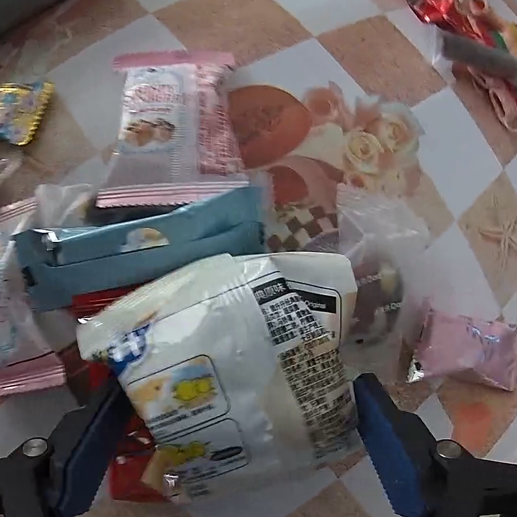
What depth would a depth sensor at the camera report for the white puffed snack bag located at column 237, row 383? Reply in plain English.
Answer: The camera sees the white puffed snack bag located at column 237, row 383 at a depth of 8.9 cm.
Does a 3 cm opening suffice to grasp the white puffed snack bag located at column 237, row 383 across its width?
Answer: no
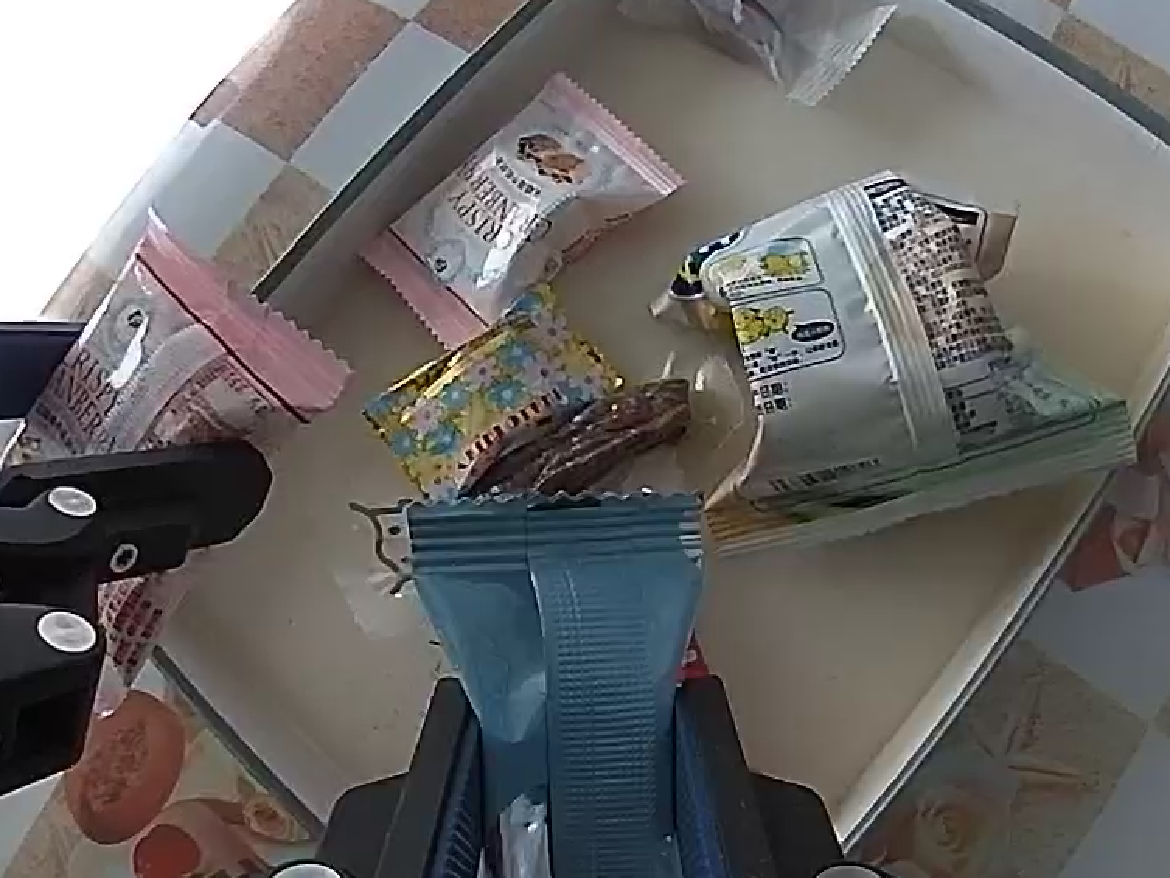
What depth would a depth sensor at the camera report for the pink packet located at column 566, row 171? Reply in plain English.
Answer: The camera sees the pink packet located at column 566, row 171 at a depth of 25.7 cm.
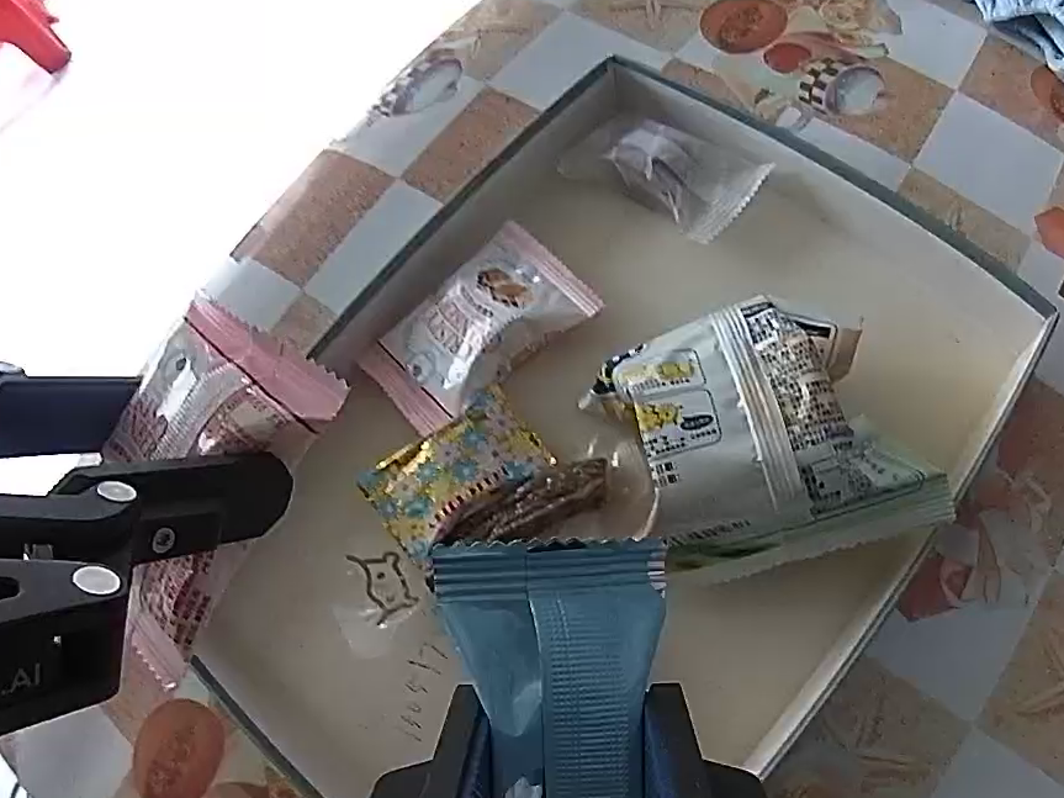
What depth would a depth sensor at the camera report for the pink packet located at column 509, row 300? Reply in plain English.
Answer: The camera sees the pink packet located at column 509, row 300 at a depth of 26.2 cm.
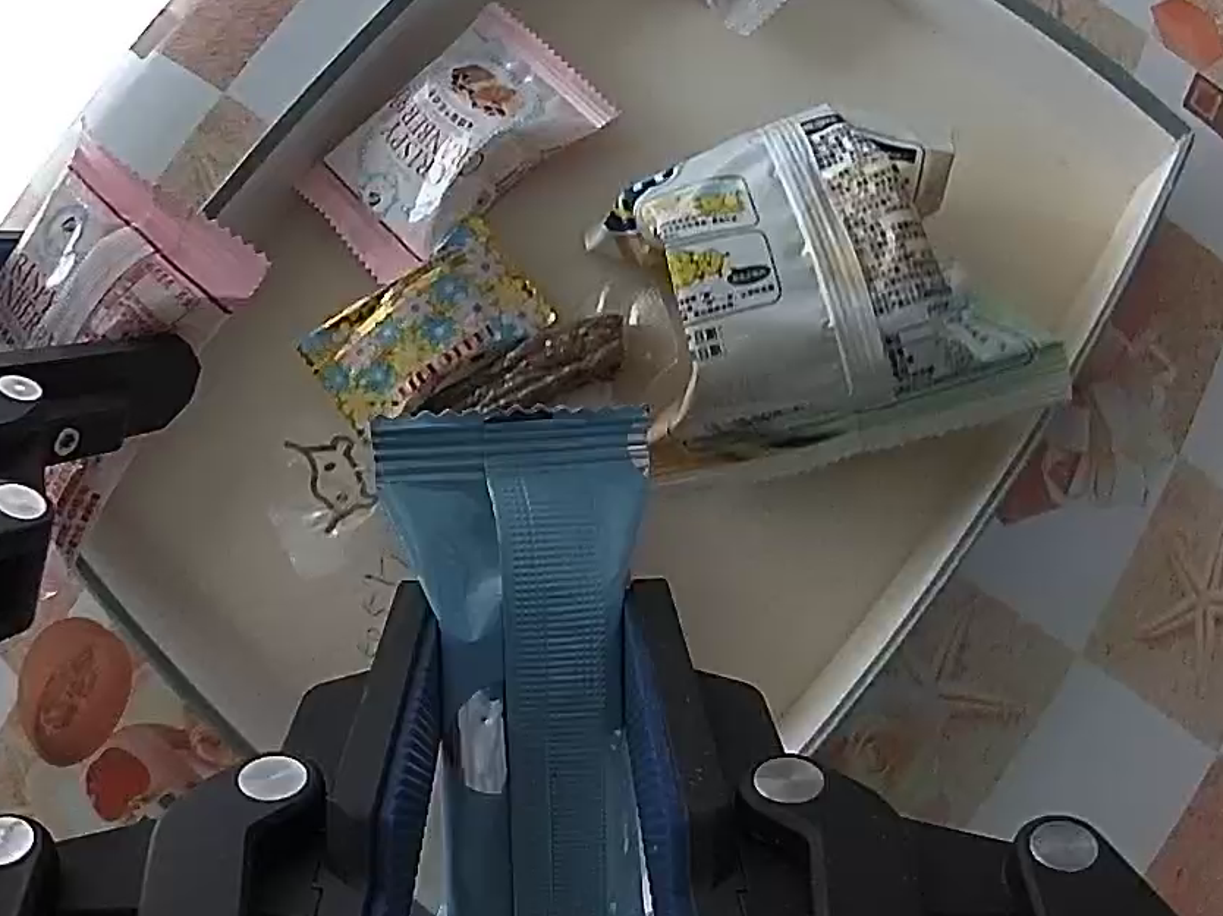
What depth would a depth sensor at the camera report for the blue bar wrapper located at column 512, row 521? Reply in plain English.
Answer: The camera sees the blue bar wrapper located at column 512, row 521 at a depth of 11.5 cm.
